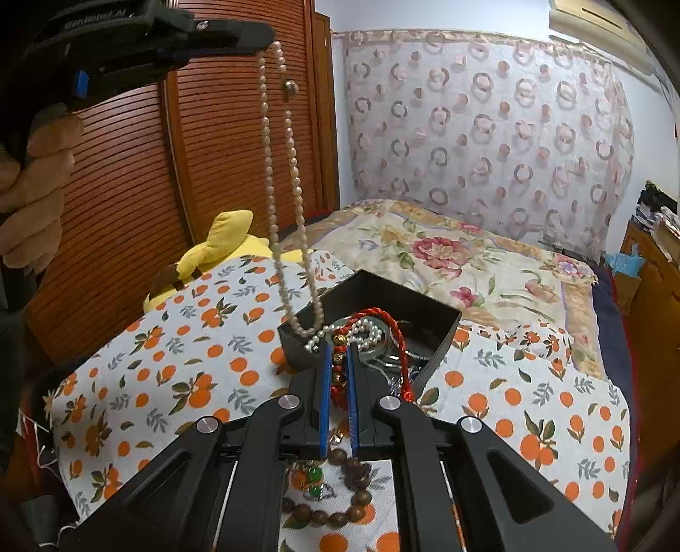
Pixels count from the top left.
Along the viewing direction, how far away is pixel <455, 158> in m?
Answer:
~1.620 m
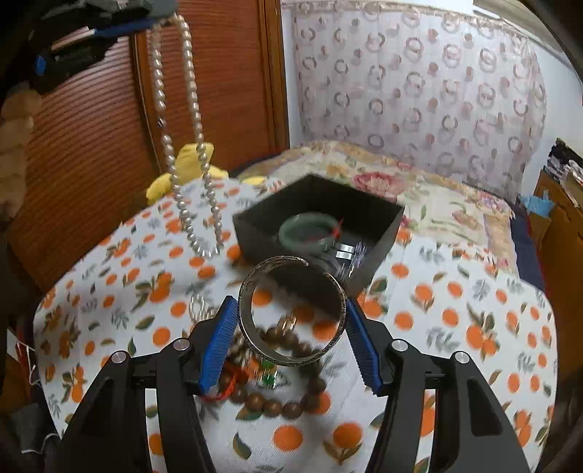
Along the viewing direction, how far away is pixel <169, 115> in m?
Answer:
~0.669 m
